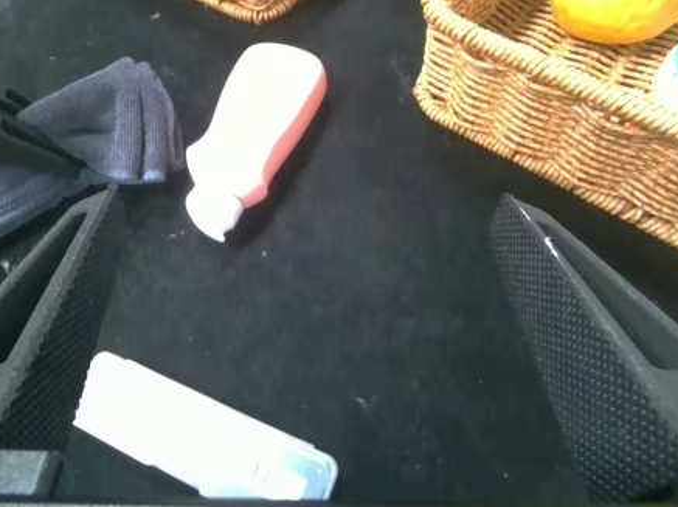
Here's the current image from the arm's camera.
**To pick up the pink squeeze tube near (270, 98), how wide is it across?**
about 1.9 inches

